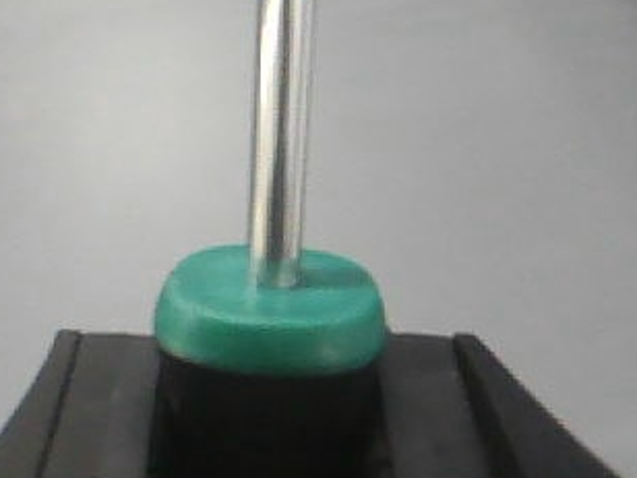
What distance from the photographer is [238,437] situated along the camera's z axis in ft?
0.34

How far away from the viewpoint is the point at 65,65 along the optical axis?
1715mm

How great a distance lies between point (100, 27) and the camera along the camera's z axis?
1772mm

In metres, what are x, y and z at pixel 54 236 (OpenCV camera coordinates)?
(-0.388, -0.003, 1.500)

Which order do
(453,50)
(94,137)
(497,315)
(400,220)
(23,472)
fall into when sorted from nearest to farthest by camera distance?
(23,472)
(497,315)
(400,220)
(94,137)
(453,50)

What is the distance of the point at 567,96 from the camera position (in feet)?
5.46

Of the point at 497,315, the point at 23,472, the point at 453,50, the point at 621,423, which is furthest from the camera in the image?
the point at 453,50

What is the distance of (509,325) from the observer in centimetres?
141.1

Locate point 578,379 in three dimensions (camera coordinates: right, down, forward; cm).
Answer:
(33.1, 17.8, 136.1)

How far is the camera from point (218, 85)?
168.5 centimetres

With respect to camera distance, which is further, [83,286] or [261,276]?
[83,286]

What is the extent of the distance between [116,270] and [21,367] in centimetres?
18.8

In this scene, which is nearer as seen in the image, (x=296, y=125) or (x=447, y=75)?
(x=296, y=125)

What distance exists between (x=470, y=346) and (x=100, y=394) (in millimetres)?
40

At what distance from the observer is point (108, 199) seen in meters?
1.54

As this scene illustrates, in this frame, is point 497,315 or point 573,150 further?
point 573,150

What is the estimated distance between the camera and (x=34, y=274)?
146.4cm

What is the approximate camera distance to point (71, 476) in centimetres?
9.3

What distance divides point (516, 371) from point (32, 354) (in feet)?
2.10

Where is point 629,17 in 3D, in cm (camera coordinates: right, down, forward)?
(53.8, -38.5, 177.9)

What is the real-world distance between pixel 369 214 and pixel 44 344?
497mm
